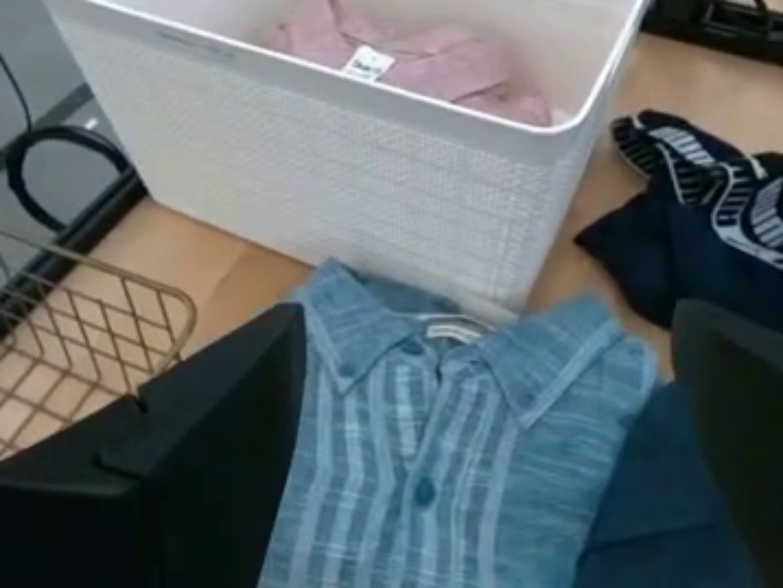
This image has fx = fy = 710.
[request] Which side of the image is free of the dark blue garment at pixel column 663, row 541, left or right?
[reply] left
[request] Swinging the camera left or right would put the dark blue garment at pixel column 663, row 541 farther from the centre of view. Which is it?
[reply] left
